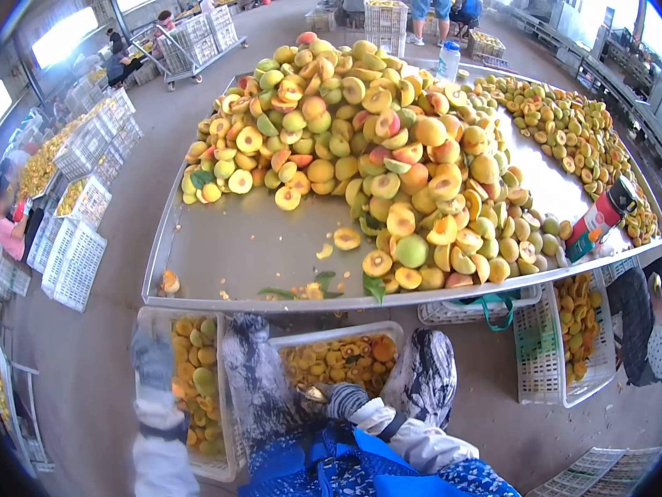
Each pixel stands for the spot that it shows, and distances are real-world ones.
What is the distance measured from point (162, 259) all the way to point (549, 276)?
3.304 feet

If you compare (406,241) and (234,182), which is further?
(234,182)

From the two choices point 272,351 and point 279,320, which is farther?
point 279,320

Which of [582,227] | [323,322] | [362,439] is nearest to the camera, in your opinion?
[362,439]

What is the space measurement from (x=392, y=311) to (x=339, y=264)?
44.2 cm

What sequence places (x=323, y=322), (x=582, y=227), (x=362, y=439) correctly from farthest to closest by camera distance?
(x=323, y=322), (x=582, y=227), (x=362, y=439)

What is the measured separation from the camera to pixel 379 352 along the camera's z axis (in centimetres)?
61.9

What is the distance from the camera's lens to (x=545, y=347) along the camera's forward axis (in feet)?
1.907

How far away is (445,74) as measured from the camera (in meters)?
0.830

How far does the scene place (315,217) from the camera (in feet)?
2.040

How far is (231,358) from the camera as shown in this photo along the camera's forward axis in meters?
0.479

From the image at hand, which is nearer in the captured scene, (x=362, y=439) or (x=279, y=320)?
(x=362, y=439)

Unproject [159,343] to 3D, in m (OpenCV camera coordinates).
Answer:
(-0.269, 0.150, 0.311)

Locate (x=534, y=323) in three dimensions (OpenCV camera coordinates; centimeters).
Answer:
(73.7, 28.4, 68.0)

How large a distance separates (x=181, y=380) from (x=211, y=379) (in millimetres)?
134

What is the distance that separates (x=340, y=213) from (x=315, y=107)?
26.6cm

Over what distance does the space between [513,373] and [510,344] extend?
12.3 cm

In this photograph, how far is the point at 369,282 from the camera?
51.4 cm

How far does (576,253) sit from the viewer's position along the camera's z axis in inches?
17.78

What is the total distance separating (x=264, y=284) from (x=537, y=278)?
2.074 feet

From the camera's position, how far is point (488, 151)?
1.659ft

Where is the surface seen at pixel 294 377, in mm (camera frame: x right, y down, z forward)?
(-102, 349, 624)

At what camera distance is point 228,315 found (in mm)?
707
